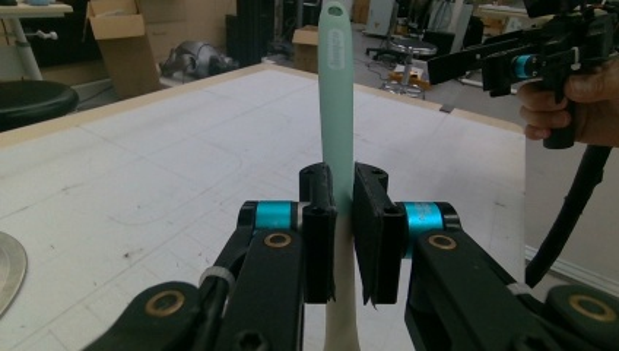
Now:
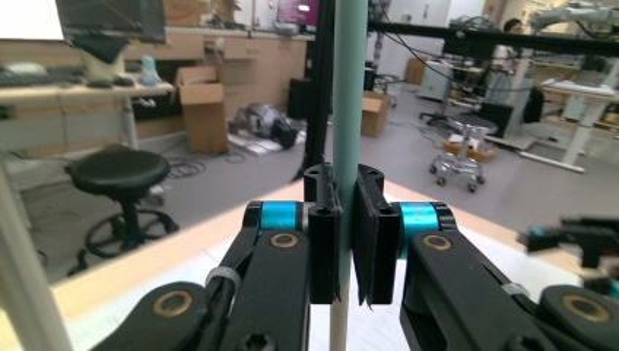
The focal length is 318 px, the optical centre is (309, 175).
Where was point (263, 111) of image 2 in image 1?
[197, 49]
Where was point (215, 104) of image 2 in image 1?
[137, 39]
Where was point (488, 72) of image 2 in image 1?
[430, 1]
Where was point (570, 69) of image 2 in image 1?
out of view
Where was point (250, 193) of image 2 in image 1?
[187, 132]
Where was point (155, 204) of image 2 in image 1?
hidden
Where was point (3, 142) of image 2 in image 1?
out of view
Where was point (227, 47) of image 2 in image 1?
out of view
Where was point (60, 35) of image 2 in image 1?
out of view
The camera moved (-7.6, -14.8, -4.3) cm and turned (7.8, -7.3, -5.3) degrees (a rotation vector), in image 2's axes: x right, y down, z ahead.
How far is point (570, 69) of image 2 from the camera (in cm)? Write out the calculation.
Match in image 1: out of view, so can't triangulate
Depth: about 315.2 cm
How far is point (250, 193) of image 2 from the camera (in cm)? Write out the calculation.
Match in image 1: (187, 132)
Lens distortion: small
Without the rotation = (187, 132) rotated by (-7.8, 7.3, 5.3) degrees = (235, 168)
Disparity in y = 168 - 193 = -25 px
Pixels from centre = 168 - 175 = -7 px
Depth = (focal length * move down - pixels from centre * move ahead) / disparity = (318 * (-14.8) - (-7) * (-4.3)) / (-25) = (-4706.4 - 30.1) / (-25) = -4736.5 / (-25) = 189.5 cm
